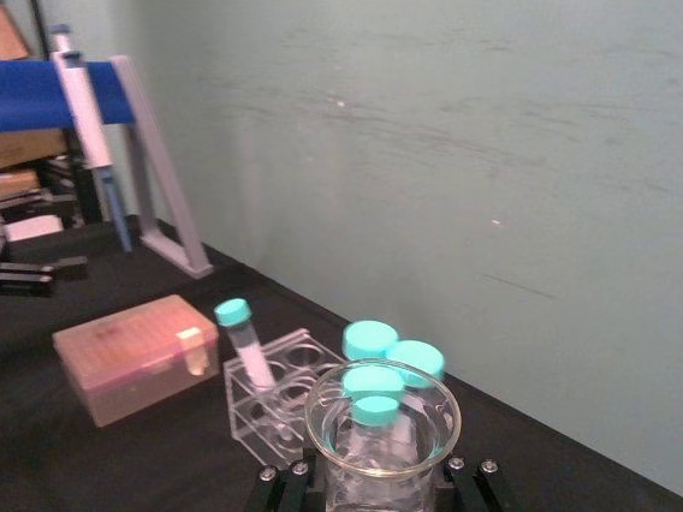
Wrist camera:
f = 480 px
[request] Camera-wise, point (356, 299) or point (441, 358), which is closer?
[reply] point (441, 358)
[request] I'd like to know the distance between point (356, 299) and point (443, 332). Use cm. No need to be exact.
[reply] 21 centimeters
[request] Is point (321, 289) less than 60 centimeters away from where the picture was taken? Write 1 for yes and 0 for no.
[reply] 0
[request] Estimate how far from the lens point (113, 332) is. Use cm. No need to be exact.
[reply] 43 centimeters
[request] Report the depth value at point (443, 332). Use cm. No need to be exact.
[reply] 82 centimeters
